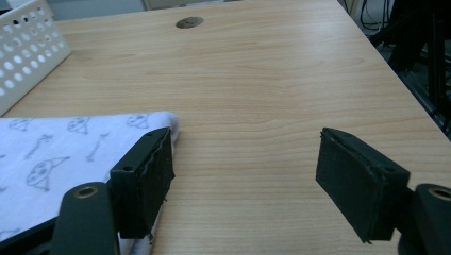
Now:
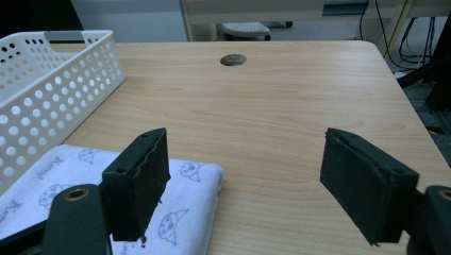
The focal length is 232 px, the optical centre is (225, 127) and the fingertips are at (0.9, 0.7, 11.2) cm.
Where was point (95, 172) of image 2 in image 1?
[29, 139]
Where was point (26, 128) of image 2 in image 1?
out of view
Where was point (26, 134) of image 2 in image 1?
out of view
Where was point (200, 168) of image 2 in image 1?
[149, 116]
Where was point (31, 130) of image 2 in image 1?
out of view
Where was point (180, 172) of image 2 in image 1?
[126, 123]
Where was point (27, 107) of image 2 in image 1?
out of view
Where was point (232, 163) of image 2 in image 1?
[189, 114]
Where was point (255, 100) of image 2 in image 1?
[213, 55]
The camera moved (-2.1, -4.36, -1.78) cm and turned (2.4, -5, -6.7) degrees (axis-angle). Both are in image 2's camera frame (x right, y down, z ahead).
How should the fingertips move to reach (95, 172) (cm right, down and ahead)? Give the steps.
Same point in image 1: (29, 139)
Lens distortion: small
Corrected for the turn = (29, 139) rotated by (-2.4, 5, 6.7) degrees = (61, 127)
Shift in y = 127 − 172 = -45 px
Pixels from centre = 127 − 127 = 0 px
Depth = (focal length × move down − pixels from centre × move ahead) ÷ shift = (232 × (-4.36) − 0 × (-1.78)) ÷ (-45) = (-1011.52 − 0) ÷ (-45) = -1011.52 ÷ (-45) = 22.5 cm
Right of the camera = (x − centre x) × depth ÷ focal length = (95 − 225) × 22.5 ÷ 232 = -12.6 cm
Down from the camera = (y − centre y) × depth ÷ focal length = (172 − 127) × 22.5 ÷ 232 = 4.4 cm
Offset = (right, down, depth) − fingertips = (-12.6, 4.4, 22.5) − (0.9, 0.7, 11.2) = (-13.5, 3.7, 11.3) cm
Between the fingers? no
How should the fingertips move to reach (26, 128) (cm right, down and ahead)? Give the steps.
Same point in image 1: out of view, so can't triangulate
Depth by eye ≈ 24.9 cm
Right of the camera ≈ -21.6 cm
Down from the camera ≈ 0.1 cm
Offset = (right, down, depth) − fingertips = (-21.6, 0.1, 24.9) − (0.9, 0.7, 11.2) = (-22.5, -0.6, 13.7) cm
Between the fingers? no
